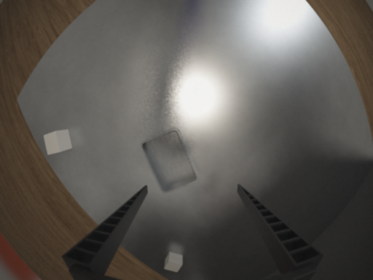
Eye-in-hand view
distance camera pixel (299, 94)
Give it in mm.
Around 287 mm
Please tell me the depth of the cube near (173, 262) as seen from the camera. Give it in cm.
Around 30.6 cm
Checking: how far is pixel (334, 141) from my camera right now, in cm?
Around 30.3 cm
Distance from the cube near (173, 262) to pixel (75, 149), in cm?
Around 33.8 cm
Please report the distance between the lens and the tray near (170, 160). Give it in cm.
Around 30.1 cm
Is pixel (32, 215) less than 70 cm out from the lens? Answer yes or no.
No
